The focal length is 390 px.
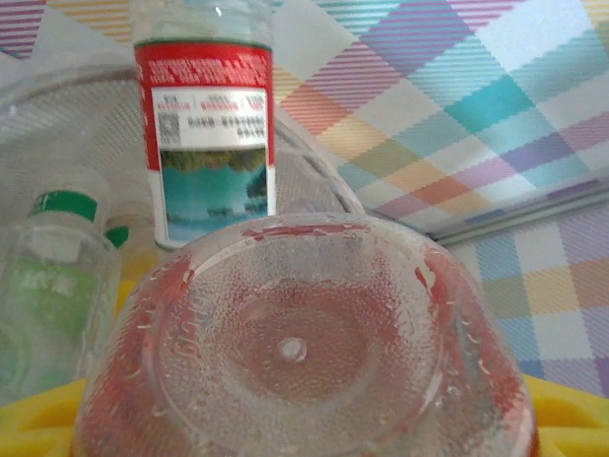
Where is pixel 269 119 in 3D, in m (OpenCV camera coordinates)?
(-0.016, -0.051, 0.180)

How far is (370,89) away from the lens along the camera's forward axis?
49.2 cm

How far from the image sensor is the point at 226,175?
169 mm

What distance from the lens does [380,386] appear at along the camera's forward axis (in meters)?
0.06

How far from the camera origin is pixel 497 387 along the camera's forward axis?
0.06 m

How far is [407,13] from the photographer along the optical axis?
1.286ft

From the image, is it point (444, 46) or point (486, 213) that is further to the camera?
point (486, 213)

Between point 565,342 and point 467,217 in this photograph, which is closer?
point 565,342

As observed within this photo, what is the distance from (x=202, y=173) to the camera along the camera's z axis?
0.17 m

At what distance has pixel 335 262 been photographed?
8.1cm

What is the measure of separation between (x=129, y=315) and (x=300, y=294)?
3.2cm

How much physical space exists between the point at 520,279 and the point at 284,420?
89.4cm

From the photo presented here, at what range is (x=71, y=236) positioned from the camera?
8.11 inches

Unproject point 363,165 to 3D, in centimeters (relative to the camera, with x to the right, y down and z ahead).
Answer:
(10.0, -10.7, 66.2)

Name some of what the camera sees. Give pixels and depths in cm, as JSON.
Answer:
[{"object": "red-labelled bottle", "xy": [204, 141], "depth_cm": 16.2}, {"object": "green-capped bottle", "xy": [51, 279], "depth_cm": 19.1}]

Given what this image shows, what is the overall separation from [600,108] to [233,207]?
1.927ft

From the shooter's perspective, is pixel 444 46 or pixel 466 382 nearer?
pixel 466 382

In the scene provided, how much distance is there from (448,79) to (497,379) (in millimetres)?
488
